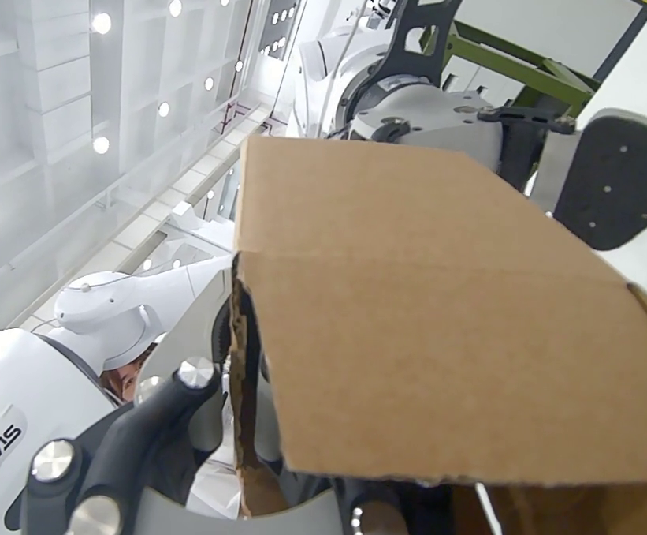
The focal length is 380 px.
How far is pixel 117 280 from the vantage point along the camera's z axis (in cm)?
50.2

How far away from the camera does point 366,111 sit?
22.7 cm

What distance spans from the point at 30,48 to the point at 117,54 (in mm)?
1008

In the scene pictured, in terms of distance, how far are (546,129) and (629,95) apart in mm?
311

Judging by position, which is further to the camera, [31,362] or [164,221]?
[164,221]

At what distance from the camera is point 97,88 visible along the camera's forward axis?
4334 millimetres

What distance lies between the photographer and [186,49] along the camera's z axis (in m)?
5.234

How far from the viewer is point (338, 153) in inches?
4.99

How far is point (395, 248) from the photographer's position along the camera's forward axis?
3.47 inches

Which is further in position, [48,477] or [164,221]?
[164,221]

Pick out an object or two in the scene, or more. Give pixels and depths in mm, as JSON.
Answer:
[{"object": "carton", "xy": [432, 308], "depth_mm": 75}]

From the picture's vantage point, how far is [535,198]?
19.7 cm

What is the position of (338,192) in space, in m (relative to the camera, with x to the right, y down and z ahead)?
(0.004, -0.022, 0.106)

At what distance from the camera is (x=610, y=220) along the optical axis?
0.177 meters

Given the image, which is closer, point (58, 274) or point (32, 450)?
point (32, 450)

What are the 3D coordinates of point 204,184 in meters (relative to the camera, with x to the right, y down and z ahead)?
(-1.990, -1.442, 6.081)

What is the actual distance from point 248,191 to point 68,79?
17.504ft

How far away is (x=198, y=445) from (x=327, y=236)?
0.056m
